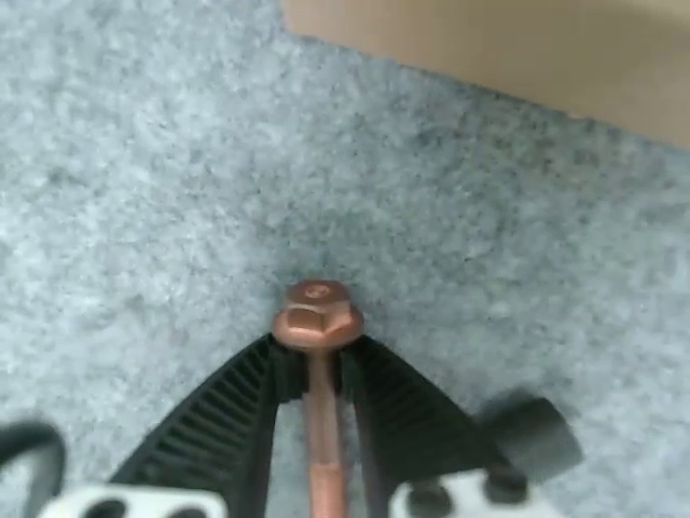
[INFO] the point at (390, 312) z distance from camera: 12.2 centimeters
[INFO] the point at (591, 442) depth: 14.0 centimeters
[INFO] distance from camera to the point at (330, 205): 11.2 centimeters
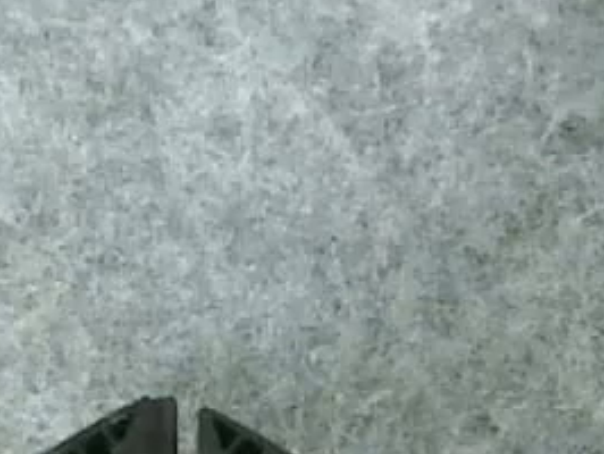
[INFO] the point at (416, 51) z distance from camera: 14.7 centimeters
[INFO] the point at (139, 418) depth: 12.1 centimeters
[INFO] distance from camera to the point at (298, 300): 14.0 centimeters
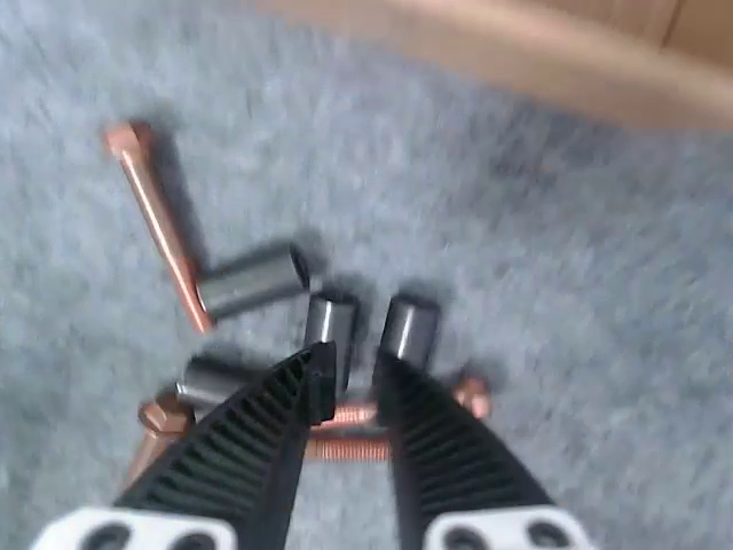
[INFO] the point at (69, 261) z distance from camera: 18.4 centimeters
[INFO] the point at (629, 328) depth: 19.1 centimeters
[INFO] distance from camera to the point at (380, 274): 18.6 centimeters
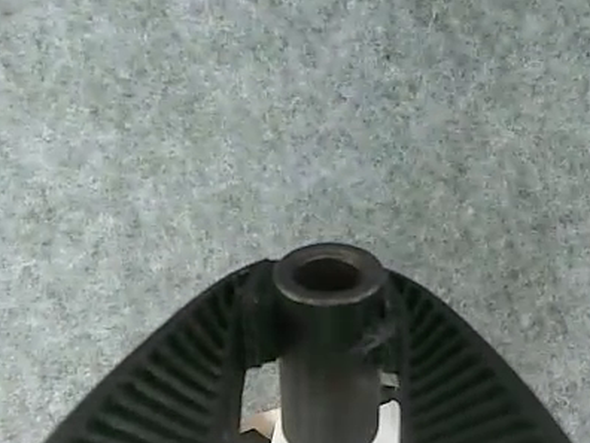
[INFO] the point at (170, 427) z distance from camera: 9.4 centimeters
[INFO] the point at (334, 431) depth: 13.2 centimeters
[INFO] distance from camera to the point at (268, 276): 12.8 centimeters
